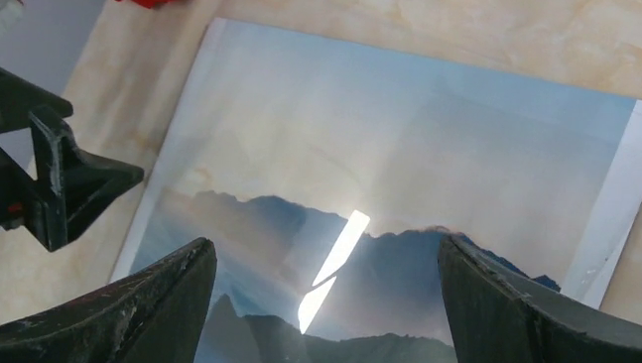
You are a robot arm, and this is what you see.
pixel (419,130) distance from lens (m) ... 0.23
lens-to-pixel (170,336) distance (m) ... 0.11
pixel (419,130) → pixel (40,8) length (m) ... 0.42
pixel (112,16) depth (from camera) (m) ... 0.41
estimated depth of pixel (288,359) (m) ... 0.25
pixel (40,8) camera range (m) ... 0.44
